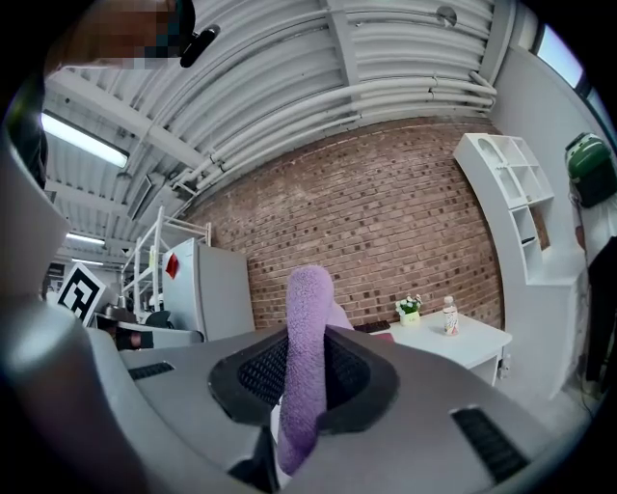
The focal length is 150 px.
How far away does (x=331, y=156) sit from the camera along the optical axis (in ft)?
4.097

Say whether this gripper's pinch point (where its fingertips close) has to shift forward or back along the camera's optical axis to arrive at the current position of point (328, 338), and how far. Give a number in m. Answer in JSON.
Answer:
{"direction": "back", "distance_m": 0.024}

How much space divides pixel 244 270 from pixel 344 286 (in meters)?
0.862

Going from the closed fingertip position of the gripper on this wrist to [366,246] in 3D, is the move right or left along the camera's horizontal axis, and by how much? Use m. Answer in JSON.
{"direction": "right", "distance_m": 0.439}

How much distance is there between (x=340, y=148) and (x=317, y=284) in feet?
5.159

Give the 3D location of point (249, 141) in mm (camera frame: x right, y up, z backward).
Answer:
(-614, 1141, -1226)

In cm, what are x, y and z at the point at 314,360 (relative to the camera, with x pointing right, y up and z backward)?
(0.4, -6.7, -7.9)

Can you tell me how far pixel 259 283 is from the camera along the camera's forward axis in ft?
4.197

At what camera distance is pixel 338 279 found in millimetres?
1072

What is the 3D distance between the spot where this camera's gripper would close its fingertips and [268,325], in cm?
129.0

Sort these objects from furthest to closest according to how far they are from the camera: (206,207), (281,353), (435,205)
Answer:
(206,207) > (435,205) > (281,353)

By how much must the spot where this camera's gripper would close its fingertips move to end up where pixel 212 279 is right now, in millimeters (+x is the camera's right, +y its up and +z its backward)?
(-646, -131, -770)

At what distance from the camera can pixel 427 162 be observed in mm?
958

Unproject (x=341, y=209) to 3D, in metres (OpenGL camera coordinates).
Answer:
(0.267, 0.344, -1.143)

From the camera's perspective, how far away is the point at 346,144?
48.09 inches

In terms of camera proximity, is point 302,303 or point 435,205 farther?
point 435,205

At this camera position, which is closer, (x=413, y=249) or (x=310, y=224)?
(x=413, y=249)

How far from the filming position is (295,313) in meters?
0.091

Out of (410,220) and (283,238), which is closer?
(410,220)

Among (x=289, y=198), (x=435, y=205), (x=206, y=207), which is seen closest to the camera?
(x=435, y=205)

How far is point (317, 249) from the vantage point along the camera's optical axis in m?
1.157

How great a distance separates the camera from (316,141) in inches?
52.50

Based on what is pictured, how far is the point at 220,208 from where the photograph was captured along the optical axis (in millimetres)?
1619

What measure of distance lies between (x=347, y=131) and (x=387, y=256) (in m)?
1.324

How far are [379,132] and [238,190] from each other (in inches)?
65.53

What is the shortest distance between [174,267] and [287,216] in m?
0.982

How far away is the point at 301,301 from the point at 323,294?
0.015 m
